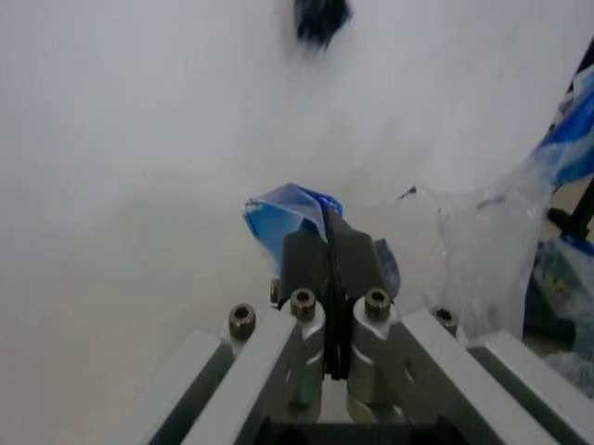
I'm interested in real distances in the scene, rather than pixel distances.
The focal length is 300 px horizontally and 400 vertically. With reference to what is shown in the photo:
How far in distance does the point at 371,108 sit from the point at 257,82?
0.492 ft

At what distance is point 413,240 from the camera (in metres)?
0.52

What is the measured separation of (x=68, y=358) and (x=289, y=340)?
1.368 ft

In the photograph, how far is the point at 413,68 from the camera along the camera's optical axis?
37.7 cm

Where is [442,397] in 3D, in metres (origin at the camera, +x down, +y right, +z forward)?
(0.028, 0.032, 0.065)

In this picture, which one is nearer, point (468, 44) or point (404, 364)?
point (404, 364)

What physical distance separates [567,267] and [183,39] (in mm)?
1310

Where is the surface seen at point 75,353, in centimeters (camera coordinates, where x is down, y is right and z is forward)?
(12.0, -27.0, 37.1)

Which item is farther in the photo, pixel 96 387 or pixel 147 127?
pixel 96 387

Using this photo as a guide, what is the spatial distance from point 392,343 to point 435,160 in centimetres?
43.4

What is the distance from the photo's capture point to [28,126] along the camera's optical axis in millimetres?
263

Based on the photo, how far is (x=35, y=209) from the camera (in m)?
0.29

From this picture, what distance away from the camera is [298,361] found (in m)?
0.08

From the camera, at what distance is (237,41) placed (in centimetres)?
29.4

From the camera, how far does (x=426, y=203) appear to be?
0.49 m

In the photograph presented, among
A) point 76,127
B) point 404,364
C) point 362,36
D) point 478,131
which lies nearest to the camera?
point 404,364

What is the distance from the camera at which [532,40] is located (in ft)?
1.41

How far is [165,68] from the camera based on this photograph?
0.28 meters

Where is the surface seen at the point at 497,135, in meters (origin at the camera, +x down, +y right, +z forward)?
(-0.109, 0.333, 0.490)

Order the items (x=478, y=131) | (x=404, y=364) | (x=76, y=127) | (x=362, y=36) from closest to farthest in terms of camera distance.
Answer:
(x=404, y=364) < (x=76, y=127) < (x=362, y=36) < (x=478, y=131)

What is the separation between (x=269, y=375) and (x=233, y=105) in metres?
0.28

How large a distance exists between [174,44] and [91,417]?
39.9 centimetres
